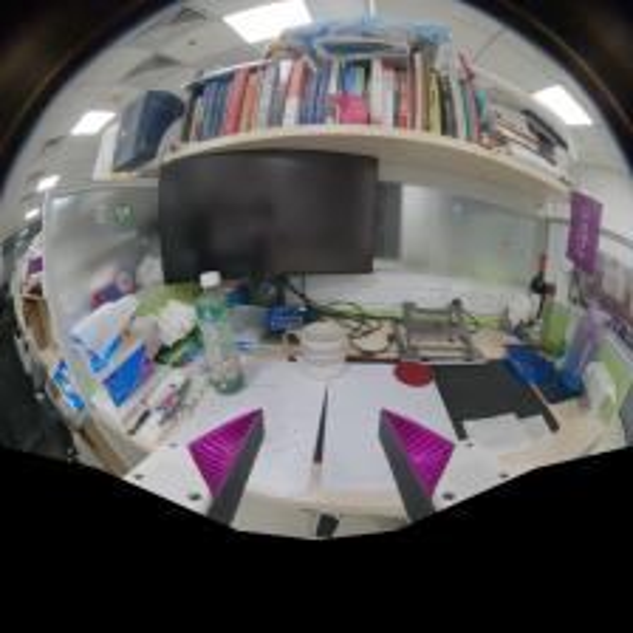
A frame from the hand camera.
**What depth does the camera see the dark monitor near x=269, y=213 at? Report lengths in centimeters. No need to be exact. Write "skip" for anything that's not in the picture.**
55 centimetres

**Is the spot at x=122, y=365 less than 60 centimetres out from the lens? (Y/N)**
Y

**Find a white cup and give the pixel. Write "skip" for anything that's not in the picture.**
x=326, y=346

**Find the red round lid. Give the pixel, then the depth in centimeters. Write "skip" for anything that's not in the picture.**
x=416, y=371, 47 centimetres

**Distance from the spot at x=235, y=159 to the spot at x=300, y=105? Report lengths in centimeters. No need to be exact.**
21 centimetres

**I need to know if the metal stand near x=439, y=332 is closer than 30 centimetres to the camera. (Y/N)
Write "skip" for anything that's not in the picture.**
N

